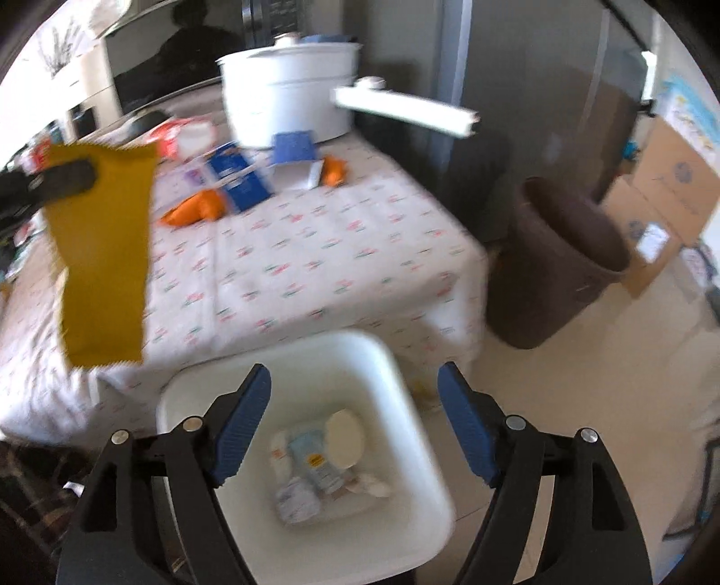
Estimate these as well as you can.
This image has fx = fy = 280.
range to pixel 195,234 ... 10.3 inches.
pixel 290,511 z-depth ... 12.3 inches.
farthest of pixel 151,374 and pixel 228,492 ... Pixel 228,492.
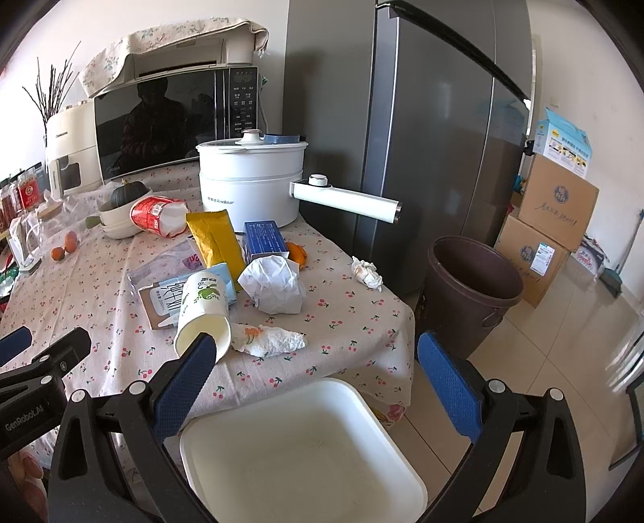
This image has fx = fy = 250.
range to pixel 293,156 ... 17.3 inches.
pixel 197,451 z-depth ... 8.1 inches.
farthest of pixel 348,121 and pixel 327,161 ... Pixel 327,161.
